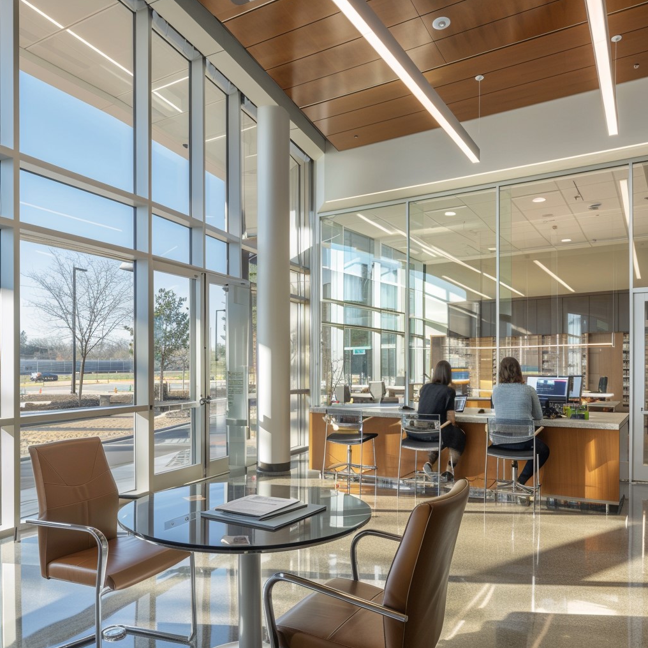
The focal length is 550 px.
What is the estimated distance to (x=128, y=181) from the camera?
5695 mm

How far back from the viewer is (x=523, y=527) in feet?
15.4

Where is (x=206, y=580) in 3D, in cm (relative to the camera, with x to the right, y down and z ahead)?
(-75, 164, 354)

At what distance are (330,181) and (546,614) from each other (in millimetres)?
6920

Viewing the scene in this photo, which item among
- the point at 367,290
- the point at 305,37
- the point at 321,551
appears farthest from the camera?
the point at 367,290

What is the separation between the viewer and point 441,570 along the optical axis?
1841 mm

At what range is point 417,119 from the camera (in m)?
7.45

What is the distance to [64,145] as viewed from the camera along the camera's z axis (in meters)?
5.00

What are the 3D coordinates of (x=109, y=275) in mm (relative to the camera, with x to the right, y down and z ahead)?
(-2110, -480, 5423)

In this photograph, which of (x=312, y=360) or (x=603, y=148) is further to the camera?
(x=312, y=360)

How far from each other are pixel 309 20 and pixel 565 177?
3.91m

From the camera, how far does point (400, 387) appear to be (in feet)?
27.2

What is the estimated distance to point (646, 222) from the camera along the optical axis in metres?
6.65

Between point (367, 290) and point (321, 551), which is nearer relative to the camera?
point (321, 551)

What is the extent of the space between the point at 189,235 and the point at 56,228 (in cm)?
190

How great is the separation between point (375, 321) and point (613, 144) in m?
3.90

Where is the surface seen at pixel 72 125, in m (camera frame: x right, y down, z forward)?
(-2.32, -1.83, 5.09)

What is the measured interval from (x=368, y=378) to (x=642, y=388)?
369 centimetres

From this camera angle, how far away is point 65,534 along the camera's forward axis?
101 inches

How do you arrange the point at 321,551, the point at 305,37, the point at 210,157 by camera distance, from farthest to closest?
1. the point at 210,157
2. the point at 305,37
3. the point at 321,551

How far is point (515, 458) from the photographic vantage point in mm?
5191

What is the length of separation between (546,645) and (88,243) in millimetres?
4590
